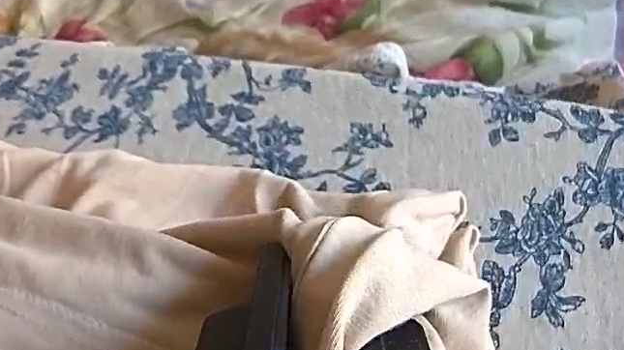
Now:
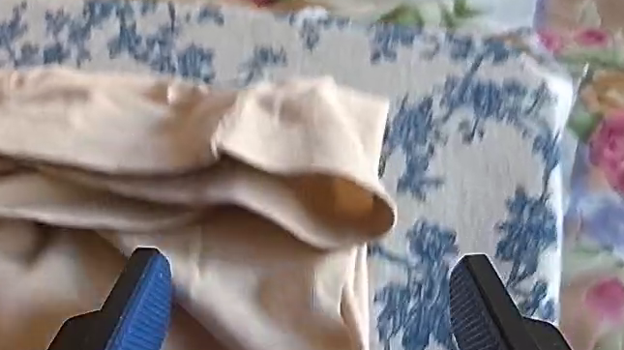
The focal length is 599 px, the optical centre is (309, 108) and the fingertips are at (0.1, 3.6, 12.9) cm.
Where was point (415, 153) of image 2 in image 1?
[549, 264]
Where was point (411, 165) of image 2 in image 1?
[545, 281]
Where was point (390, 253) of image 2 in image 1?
out of view
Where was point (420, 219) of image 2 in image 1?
out of view
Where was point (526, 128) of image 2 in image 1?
out of view
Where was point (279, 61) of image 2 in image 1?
[381, 142]
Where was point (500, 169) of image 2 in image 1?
out of view
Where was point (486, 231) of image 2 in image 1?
out of view
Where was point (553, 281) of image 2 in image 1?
out of view
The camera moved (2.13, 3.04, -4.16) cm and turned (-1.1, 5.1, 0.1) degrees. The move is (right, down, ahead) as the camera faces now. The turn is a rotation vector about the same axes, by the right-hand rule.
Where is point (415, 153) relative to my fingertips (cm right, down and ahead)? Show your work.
In image 1: (549, 264)
Lens distortion: too large to triangulate
Depth ~ 22.9 cm
Right of the camera = (x - centre x) * depth / focal length = (415 - 309) * 22.9 / 599 = 4.1 cm
Down from the camera = (y - centre y) * depth / focal length = (153 - 108) * 22.9 / 599 = 1.7 cm
Offset = (right, down, depth) - fingertips = (4.1, 1.7, 22.9) - (0.1, 3.6, 12.9) = (4.0, -1.9, 10.0) cm
If I closed now, would that point be between the fingertips? no
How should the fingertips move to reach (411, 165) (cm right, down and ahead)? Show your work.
In image 1: (545, 281)
Lens distortion: too large to triangulate
Depth ~ 22.4 cm
Right of the camera = (x - centre x) * depth / focal length = (411 - 309) * 22.4 / 599 = 3.8 cm
Down from the camera = (y - centre y) * depth / focal length = (165 - 108) * 22.4 / 599 = 2.1 cm
Offset = (right, down, depth) - fingertips = (3.8, 2.1, 22.4) - (0.1, 3.6, 12.9) = (3.7, -1.5, 9.5) cm
If I closed now, would that point be between the fingertips? no
